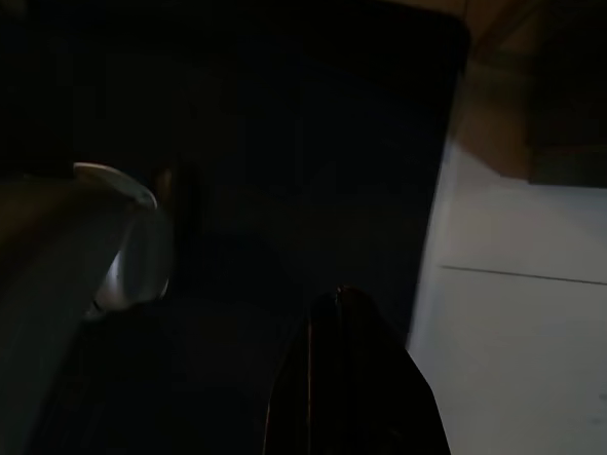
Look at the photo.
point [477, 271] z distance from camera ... 73.5 cm
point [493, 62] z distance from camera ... 68.1 cm
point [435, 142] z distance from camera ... 68.2 cm
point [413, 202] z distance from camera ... 68.8 cm
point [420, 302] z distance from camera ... 70.9 cm
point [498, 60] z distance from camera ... 68.2 cm
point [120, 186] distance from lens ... 29.2 cm
